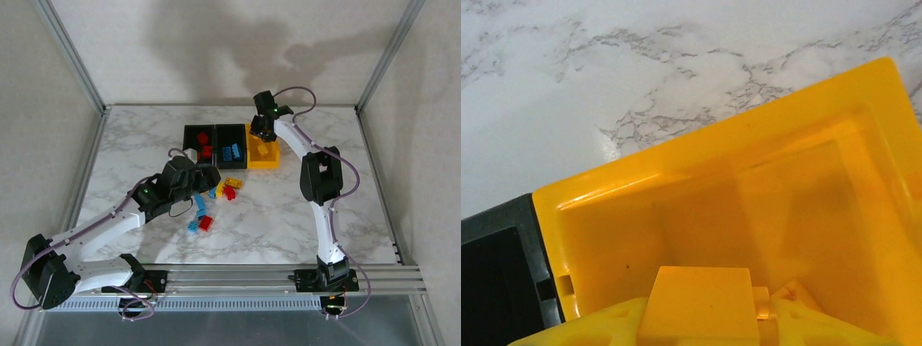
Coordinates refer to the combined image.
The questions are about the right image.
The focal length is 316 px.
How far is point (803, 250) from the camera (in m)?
0.160
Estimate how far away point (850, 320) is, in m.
0.154
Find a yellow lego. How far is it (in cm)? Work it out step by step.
Position in the image: (698, 308)
Edge pixels: (641, 325), (758, 325)
Span in pixels = 758 - 641 = 117 px
Actual span ≈ 2.9 cm
Depth = focal length * actual span / span in pixels = 316 * 2.9 / 117 = 7.8 cm
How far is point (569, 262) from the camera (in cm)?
10.7
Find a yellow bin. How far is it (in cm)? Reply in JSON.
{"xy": [771, 184], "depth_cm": 16.3}
